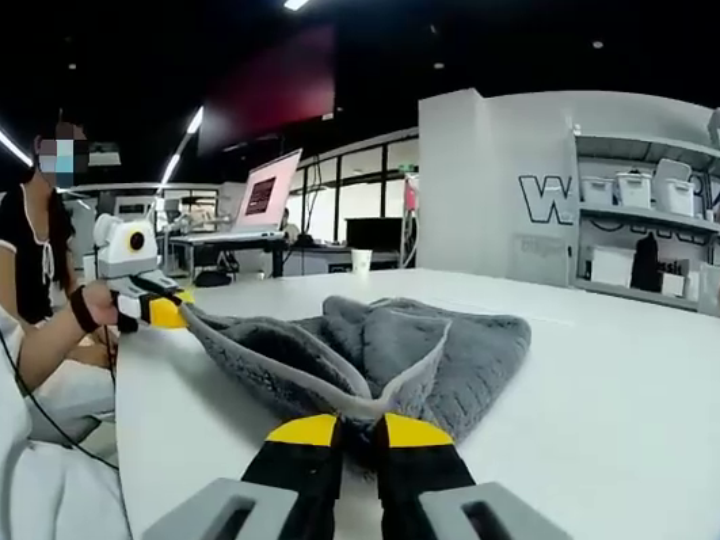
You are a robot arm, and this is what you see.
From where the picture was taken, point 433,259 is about 2.86 meters away.
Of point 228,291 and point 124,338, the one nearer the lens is point 124,338.
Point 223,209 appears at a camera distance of 5.71 meters.
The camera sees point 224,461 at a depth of 0.12 meters.
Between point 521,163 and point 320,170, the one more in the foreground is point 521,163.
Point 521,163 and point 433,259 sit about 1.37 meters from each other.
